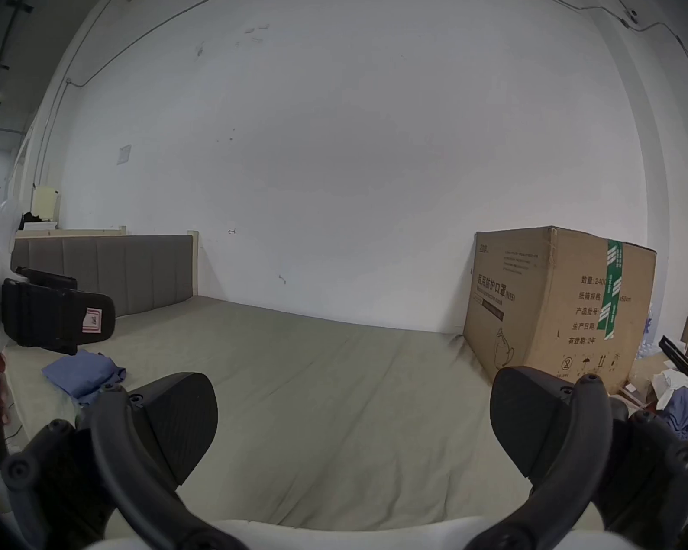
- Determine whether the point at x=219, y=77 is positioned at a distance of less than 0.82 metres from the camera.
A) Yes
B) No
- B
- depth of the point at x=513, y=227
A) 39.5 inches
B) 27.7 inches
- A
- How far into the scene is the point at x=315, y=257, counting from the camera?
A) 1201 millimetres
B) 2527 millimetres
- A
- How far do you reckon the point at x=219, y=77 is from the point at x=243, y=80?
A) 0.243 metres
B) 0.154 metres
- A
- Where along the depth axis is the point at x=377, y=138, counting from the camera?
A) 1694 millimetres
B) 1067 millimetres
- B
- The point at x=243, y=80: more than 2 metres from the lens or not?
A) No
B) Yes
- A
